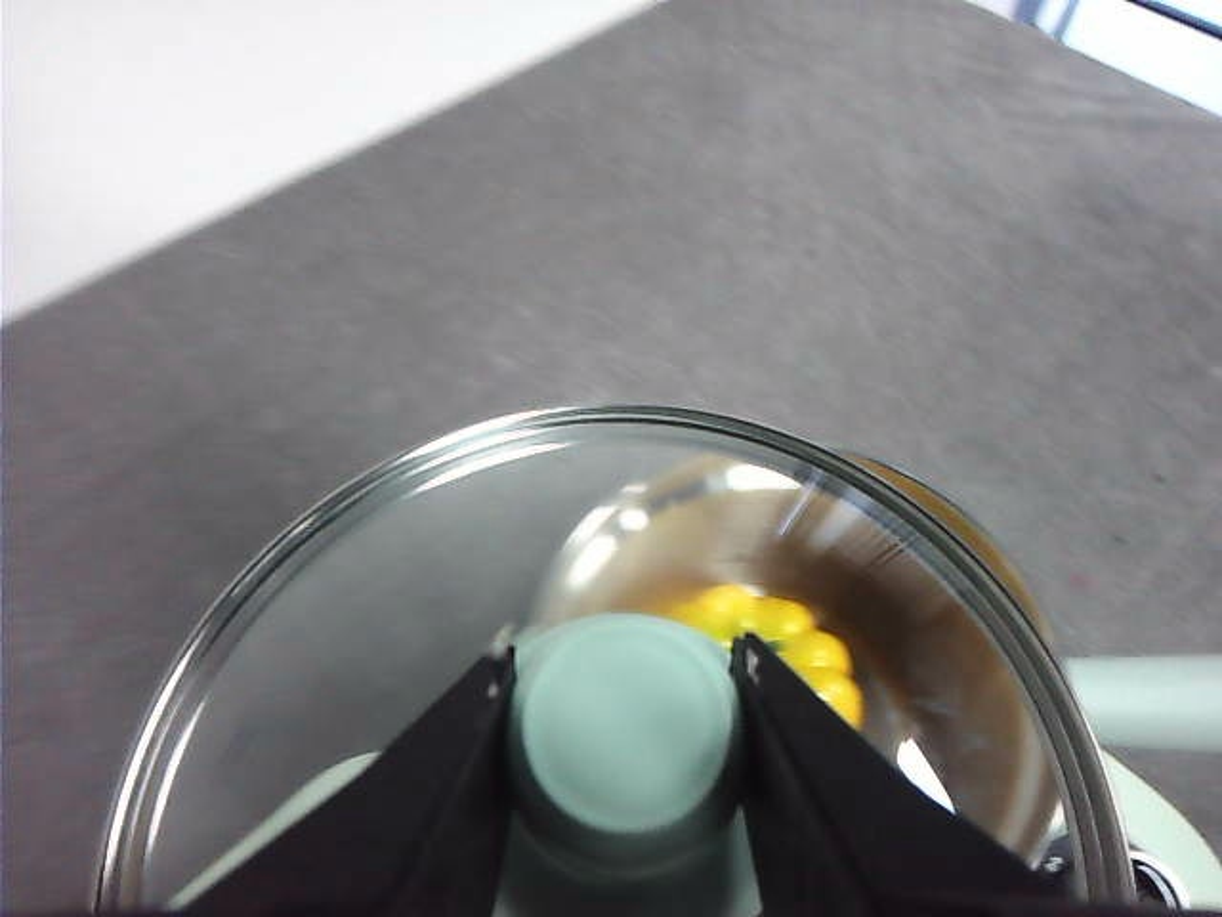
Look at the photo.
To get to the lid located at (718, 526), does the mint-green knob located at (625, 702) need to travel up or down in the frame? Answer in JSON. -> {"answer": "up"}
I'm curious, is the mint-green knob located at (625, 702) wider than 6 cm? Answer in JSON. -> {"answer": false}
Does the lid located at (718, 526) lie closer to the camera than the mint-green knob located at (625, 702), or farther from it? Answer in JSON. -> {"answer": "farther"}
